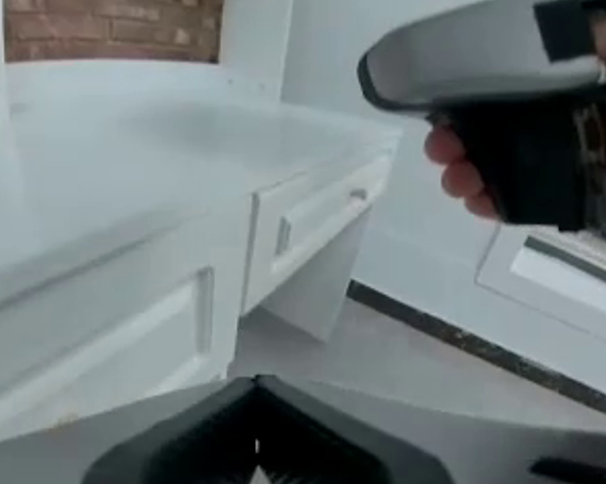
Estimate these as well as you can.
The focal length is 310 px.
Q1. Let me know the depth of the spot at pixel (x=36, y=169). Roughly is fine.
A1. 19 centimetres

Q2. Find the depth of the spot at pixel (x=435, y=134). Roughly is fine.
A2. 13 centimetres

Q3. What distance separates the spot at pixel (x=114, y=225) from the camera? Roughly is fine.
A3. 16 centimetres

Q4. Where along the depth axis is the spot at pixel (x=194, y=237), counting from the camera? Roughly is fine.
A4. 22 centimetres

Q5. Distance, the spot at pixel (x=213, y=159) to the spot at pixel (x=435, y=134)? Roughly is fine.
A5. 21 centimetres

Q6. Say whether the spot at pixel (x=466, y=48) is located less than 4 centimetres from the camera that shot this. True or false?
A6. False

